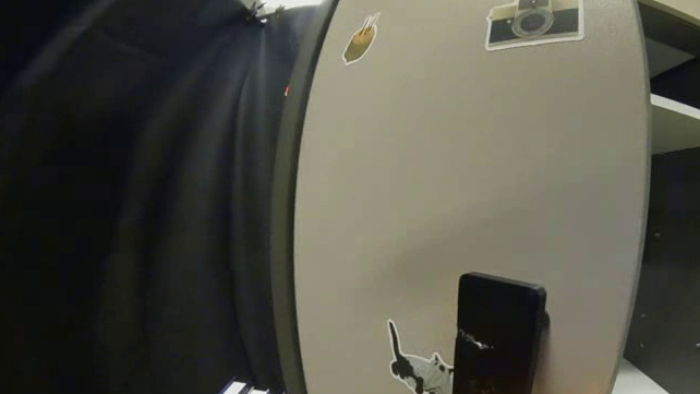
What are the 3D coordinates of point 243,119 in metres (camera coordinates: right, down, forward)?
(-0.331, -0.266, 0.997)

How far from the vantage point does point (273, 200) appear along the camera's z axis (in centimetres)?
29.8

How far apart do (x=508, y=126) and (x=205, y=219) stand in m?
0.892

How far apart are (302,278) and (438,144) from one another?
170 mm

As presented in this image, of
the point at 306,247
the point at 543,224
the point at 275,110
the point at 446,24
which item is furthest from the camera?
the point at 275,110

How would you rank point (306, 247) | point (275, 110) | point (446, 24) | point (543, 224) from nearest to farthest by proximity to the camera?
point (543, 224)
point (446, 24)
point (306, 247)
point (275, 110)

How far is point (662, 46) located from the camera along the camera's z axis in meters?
0.317

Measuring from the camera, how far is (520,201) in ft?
0.409

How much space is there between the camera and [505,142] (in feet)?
0.436

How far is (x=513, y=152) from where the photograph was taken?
0.130 m

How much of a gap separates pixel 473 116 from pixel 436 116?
2.1 cm

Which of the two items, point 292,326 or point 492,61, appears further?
point 292,326

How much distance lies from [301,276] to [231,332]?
30.29 inches

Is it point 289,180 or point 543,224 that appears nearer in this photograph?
point 543,224

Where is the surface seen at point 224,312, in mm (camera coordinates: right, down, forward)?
(-373, 328, 889)

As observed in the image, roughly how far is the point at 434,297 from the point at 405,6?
0.202 metres

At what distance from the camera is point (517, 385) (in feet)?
0.273

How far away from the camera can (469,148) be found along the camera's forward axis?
0.145 metres

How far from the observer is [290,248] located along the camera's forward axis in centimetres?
29.0

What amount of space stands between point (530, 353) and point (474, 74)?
0.445 ft

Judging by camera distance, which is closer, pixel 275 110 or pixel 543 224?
pixel 543 224

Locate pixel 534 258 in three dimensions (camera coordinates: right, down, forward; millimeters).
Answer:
(70, 25, 117)

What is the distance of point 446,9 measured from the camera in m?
0.169
